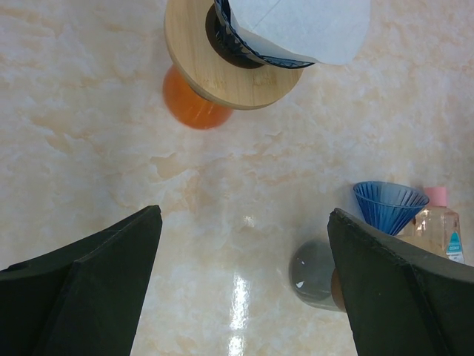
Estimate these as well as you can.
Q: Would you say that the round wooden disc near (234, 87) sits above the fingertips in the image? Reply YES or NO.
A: YES.
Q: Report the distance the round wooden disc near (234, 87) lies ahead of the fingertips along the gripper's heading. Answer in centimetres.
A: 11.5 cm or so.
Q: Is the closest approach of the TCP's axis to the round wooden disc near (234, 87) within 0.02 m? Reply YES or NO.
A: YES
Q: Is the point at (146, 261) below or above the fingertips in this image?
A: The point at (146, 261) appears below the fingertips in the image.
